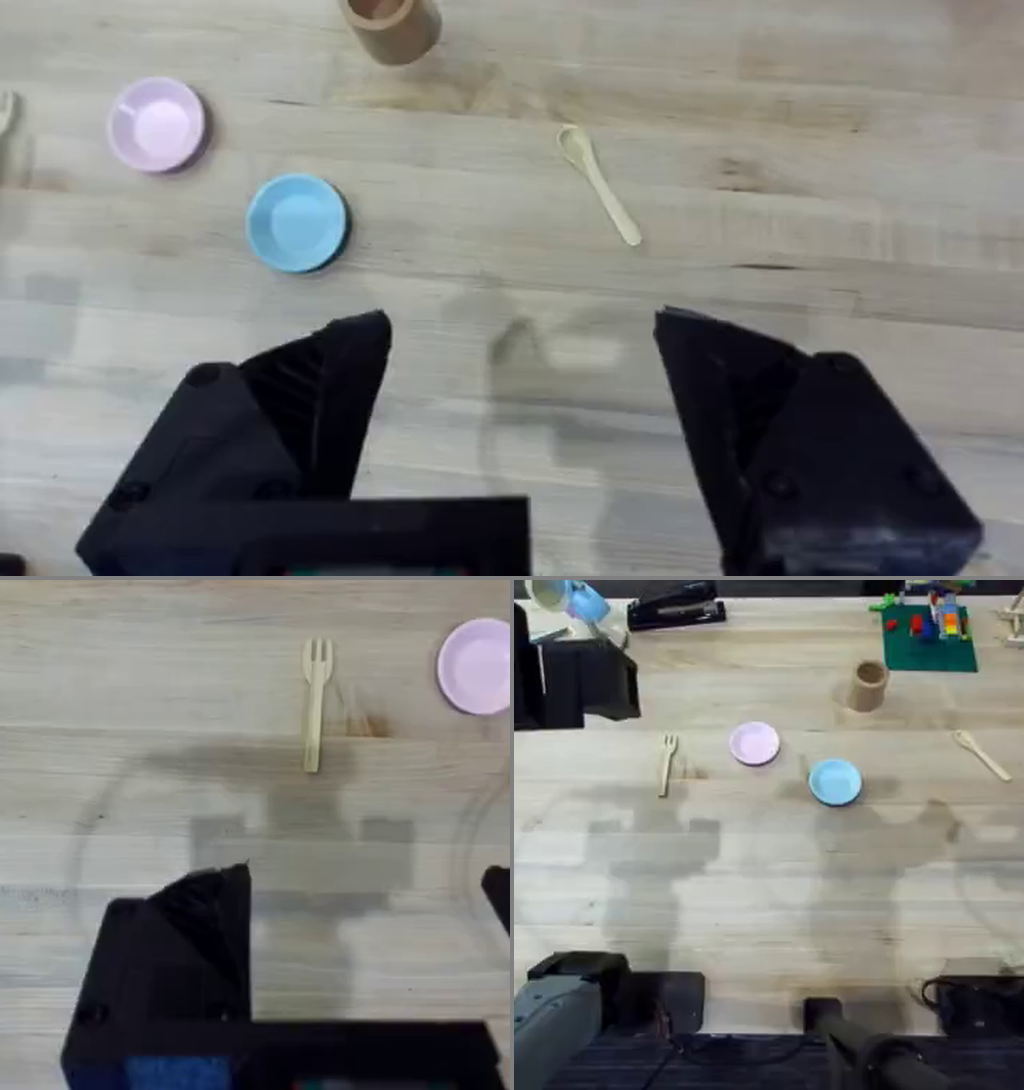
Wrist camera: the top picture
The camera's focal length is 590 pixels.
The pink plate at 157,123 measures 8.4 cm across.
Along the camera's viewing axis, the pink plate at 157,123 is 47.9 cm out.
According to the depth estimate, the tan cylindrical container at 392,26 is 42.7 cm from the camera.
